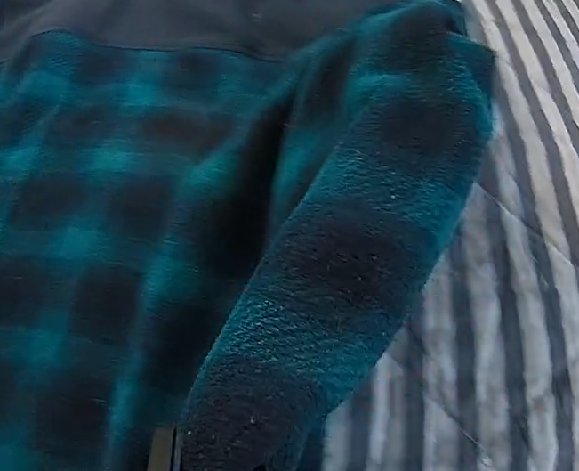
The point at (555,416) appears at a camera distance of 19.0 cm.
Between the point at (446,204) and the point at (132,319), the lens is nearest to the point at (446,204).
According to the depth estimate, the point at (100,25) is 32.1 cm from the camera.
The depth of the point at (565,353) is 20.5 cm.
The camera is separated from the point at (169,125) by 26.7 cm.
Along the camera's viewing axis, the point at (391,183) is 13.2 cm out.
